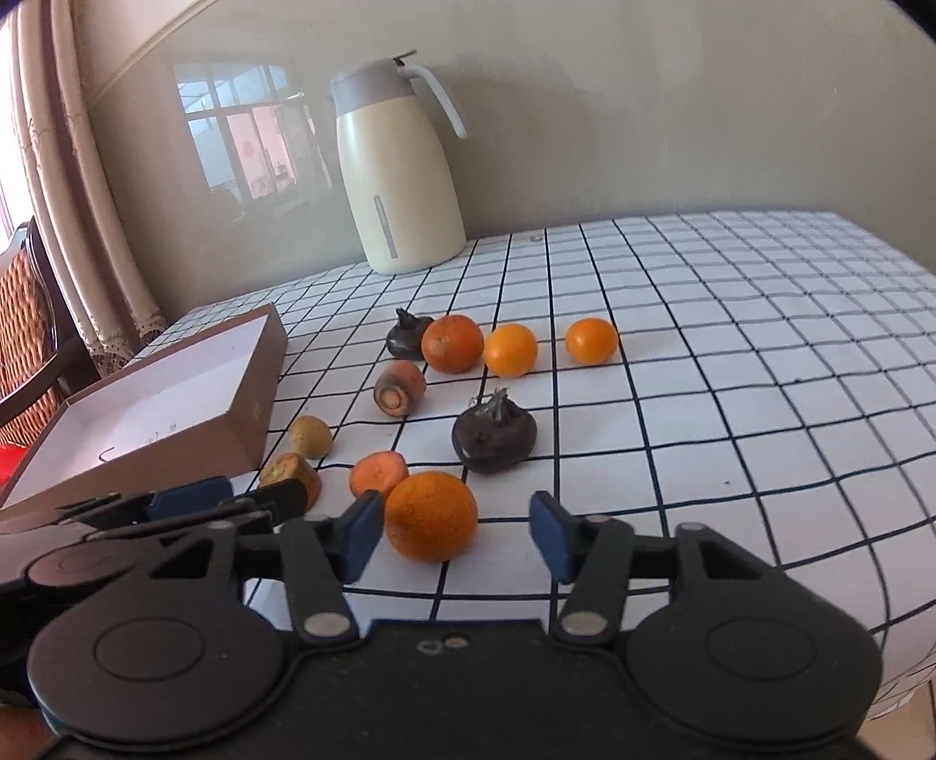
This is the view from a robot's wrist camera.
How wide must the gripper open to fit around the large orange @ <453, 341> (m)? Reply in plain English. Answer: About 0.043 meters across.
Order the box @ <183, 415> and the large orange @ <453, 341> by distance to the camera: which is closest? Reply in plain English. Answer: That would be the large orange.
Checking: how far is the cream thermos jug @ <395, 167> from my camera right now (m)? Reply in plain English. Answer: It's 0.447 meters away.
